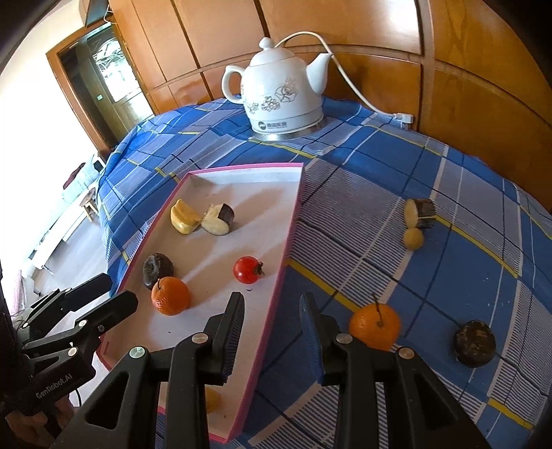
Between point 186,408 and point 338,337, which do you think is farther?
point 338,337

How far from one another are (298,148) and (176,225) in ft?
0.735

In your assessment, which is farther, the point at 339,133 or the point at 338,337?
the point at 339,133

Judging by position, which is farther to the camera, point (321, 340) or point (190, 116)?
point (190, 116)

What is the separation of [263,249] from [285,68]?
296mm

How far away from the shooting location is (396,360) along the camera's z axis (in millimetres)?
62

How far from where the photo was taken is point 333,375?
2.54 inches

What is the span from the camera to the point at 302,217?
24.1 cm

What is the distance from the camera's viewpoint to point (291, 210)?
0.808 feet

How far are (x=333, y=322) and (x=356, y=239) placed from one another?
13.7cm

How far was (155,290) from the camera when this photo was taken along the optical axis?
0.598ft

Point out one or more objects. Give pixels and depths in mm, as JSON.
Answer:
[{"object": "blue checked cloth", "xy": [448, 276], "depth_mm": 161}, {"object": "tray", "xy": [210, 299], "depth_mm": 203}]

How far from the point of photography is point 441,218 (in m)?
0.199

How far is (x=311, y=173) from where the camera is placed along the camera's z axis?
0.278m

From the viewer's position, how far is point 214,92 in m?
0.670

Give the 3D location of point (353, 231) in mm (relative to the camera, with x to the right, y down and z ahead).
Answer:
(88, -11, 216)

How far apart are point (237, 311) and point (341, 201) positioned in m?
0.193

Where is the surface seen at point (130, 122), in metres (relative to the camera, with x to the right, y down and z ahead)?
(-2.711, -2.288, 2.950)
